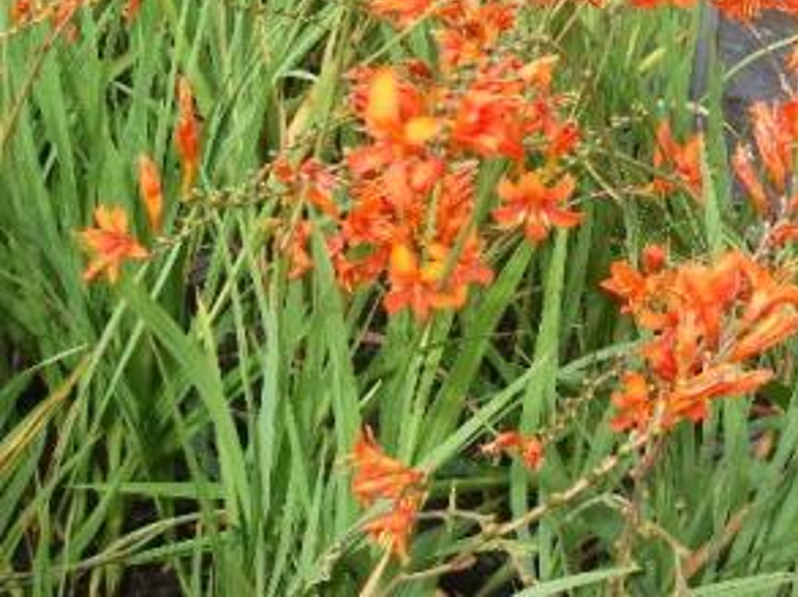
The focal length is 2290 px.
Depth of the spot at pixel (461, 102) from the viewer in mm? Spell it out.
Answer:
Nine hundred six millimetres.
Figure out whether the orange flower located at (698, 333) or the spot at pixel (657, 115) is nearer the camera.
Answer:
The orange flower located at (698, 333).
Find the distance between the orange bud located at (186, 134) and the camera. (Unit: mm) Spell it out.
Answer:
One thousand eighteen millimetres.
